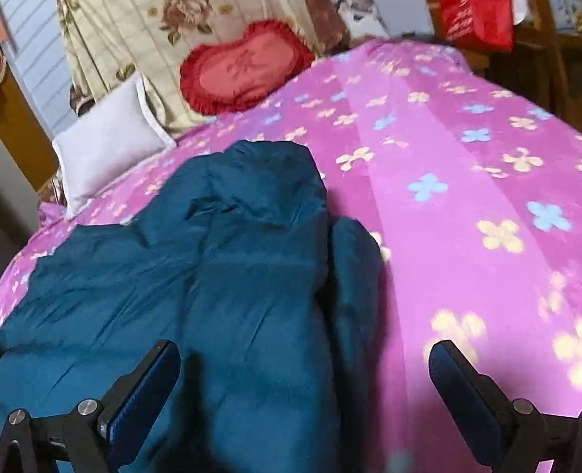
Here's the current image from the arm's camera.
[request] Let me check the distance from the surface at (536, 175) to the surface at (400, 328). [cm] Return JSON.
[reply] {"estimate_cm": 20.9}
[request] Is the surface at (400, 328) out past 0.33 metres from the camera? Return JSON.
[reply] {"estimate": false}
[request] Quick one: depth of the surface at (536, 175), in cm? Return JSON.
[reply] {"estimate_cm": 20.7}
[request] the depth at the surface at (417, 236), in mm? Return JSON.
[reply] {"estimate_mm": 212}
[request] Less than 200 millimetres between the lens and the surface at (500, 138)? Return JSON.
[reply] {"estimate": false}
